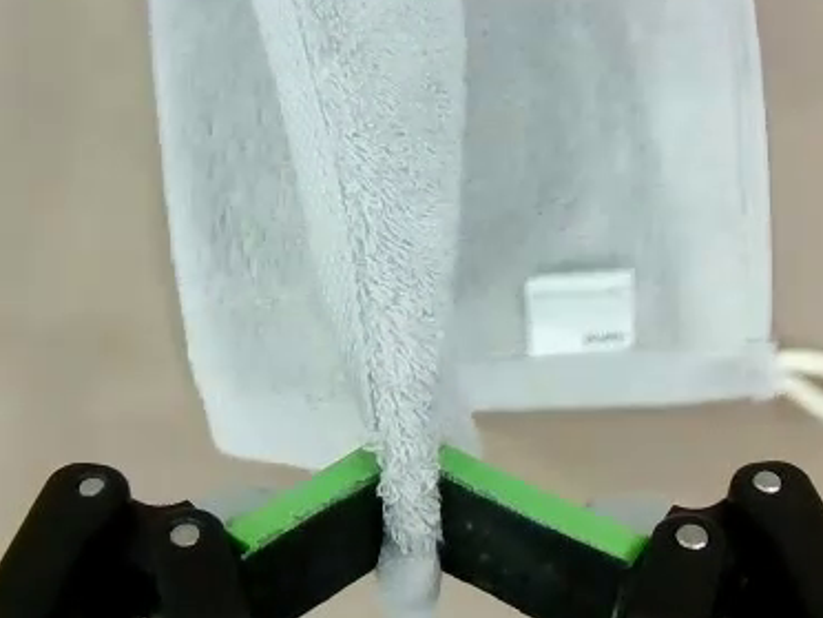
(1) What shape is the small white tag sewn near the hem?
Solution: Roughly rectangular
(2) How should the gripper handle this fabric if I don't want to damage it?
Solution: Pinch it gently by a fold and lift slowly so that the fibers don't snag or tear.
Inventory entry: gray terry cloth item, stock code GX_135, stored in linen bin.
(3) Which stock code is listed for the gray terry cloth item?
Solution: GX_135
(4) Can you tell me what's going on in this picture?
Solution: A black gripper with green-padded fingers is pinching a fold of pale gray, fuzzy fabric that has a small white tag and lies on a beige surface.
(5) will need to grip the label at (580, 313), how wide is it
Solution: 3.2 cm
